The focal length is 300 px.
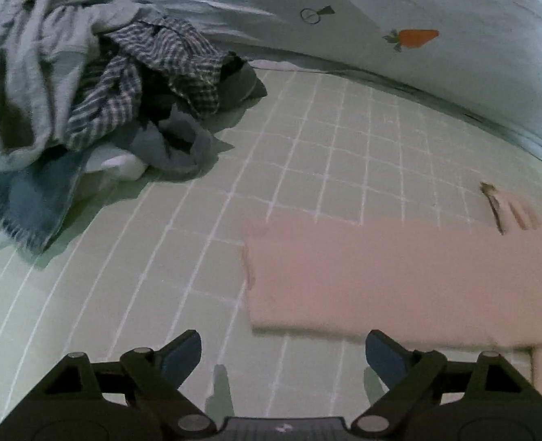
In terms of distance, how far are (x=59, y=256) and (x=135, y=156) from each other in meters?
0.11

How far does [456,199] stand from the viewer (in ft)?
0.91

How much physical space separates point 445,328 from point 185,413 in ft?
0.68

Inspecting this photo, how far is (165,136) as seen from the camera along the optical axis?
11.00 inches

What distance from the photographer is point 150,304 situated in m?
0.20

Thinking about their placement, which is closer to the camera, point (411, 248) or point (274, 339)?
point (274, 339)

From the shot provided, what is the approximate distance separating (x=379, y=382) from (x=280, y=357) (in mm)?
69

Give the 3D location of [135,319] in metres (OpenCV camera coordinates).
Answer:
(-0.097, 0.067, 0.190)

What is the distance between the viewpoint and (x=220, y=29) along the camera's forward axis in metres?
0.41

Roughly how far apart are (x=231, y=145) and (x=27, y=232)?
21.8 cm

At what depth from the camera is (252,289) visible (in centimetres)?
20.9

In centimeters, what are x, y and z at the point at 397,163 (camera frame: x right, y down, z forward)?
(13.6, -6.5, 30.3)

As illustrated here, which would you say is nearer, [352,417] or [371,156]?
[352,417]

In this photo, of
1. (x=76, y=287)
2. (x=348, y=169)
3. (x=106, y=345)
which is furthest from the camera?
(x=348, y=169)

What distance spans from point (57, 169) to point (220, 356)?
20.6cm

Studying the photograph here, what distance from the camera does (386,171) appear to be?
294mm

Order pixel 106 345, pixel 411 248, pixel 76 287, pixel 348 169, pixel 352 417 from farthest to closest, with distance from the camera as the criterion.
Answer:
pixel 348 169 → pixel 411 248 → pixel 76 287 → pixel 106 345 → pixel 352 417

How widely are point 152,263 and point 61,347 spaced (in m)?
0.10

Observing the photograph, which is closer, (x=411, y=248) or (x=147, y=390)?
(x=147, y=390)

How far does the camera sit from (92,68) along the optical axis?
22.7 cm

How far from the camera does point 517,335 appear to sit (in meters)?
0.18

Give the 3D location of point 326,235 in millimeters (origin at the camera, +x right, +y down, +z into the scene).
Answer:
(45, 12, 240)

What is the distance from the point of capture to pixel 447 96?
0.38 metres
